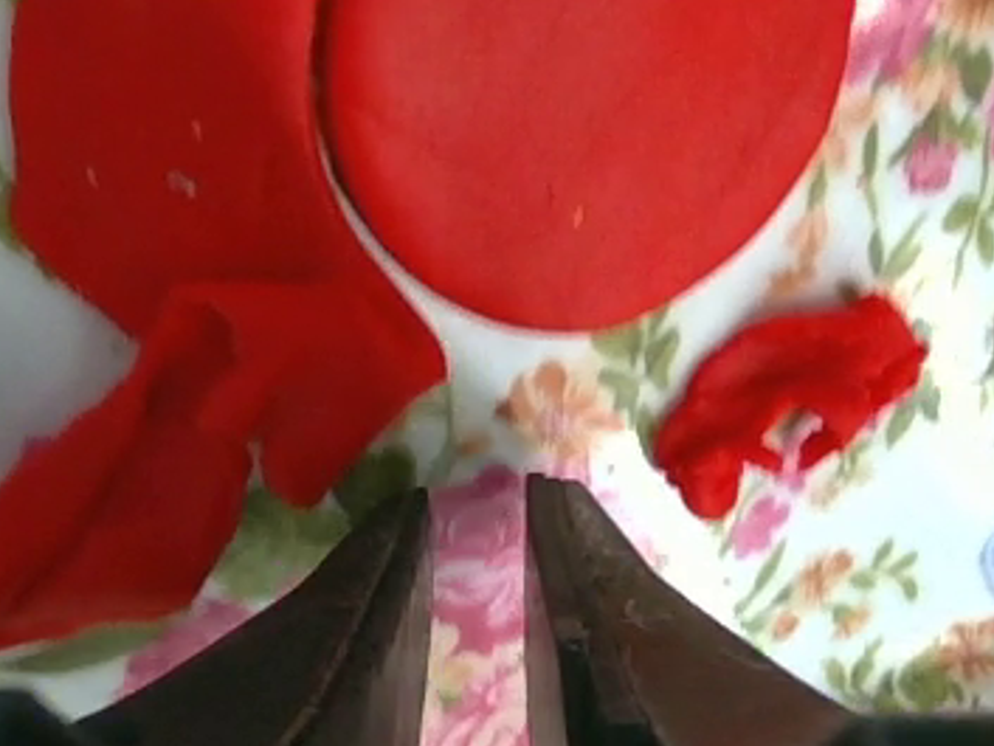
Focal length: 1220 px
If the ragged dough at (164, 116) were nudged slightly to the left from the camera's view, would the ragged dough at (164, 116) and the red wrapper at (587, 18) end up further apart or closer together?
Further apart.
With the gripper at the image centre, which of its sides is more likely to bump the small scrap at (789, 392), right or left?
Right.
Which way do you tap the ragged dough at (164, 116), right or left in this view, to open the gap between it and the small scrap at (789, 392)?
Left.
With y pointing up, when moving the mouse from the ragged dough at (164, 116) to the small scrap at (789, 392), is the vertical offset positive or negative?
Negative.
